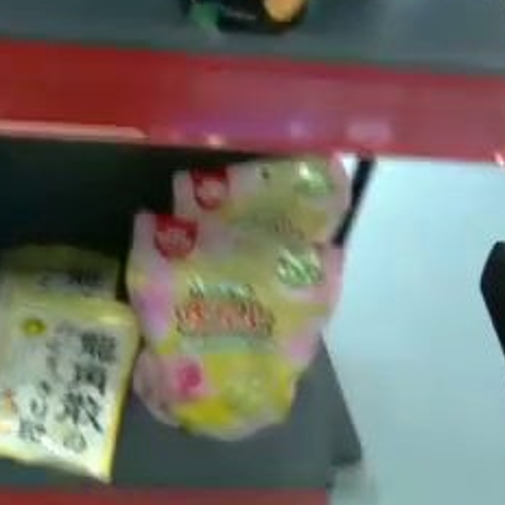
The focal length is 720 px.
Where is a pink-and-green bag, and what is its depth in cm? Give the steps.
Location: (228, 307)
Edge pixels: (136, 312), (316, 350)
Size in the image = sqrt((316 - 136)^2 + (350 - 312)^2) = 184 px
True size ≈ 15.5 cm
Distance from the camera = focal length * true size / size in the image = 720 * 15.5 / 184 = 60.7 cm
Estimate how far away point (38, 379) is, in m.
0.66
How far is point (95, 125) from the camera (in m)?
0.33
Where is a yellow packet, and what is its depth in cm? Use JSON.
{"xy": [53, 392], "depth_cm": 65.6}
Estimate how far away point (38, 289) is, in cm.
74.0
